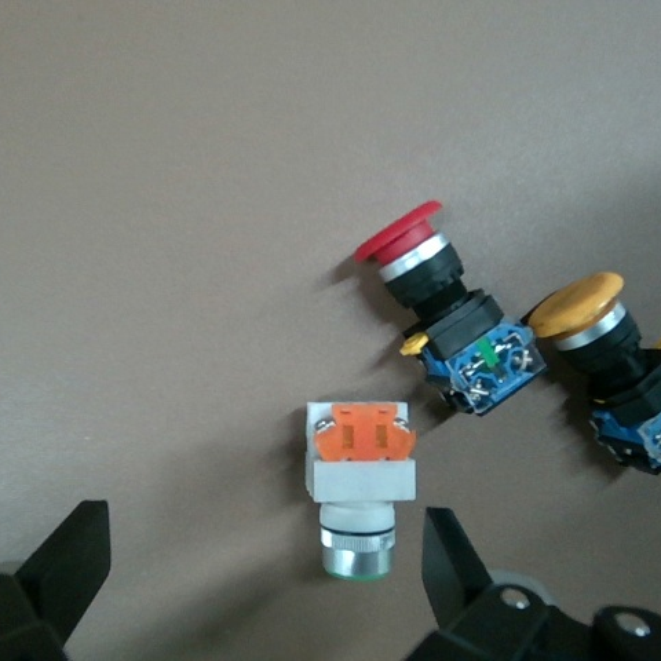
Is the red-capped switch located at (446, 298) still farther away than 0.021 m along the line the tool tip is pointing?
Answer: Yep.
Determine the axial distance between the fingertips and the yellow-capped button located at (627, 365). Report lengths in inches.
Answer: Approximately 1.5 in.
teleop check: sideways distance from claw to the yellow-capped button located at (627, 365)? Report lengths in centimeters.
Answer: 13.2 cm right.
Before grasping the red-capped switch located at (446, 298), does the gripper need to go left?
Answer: Nope.
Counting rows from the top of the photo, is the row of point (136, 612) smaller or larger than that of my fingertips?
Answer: Larger.
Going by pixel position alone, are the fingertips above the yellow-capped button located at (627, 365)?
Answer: Nope.
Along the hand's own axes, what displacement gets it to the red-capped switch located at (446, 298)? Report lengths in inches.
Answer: 2.5 in right; 2.9 in up; 1.5 in forward.
